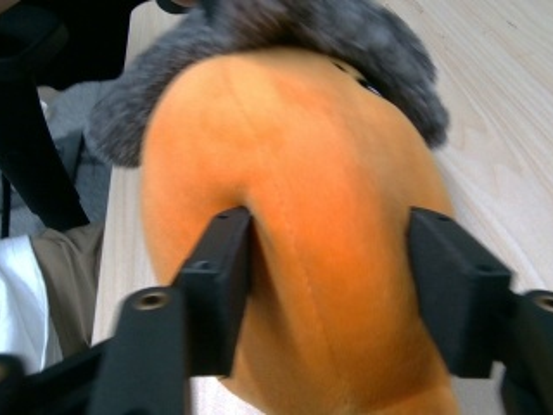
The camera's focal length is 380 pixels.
pixel column 505, row 95 observed depth (cm) = 26.2
pixel column 76, row 123 observed depth (cm) = 149.7
pixel column 272, row 94 observed depth (cm) = 11.6
pixel column 424, row 384 observed depth (cm) = 9.0
pixel column 2, row 253 observed depth (cm) = 33.3
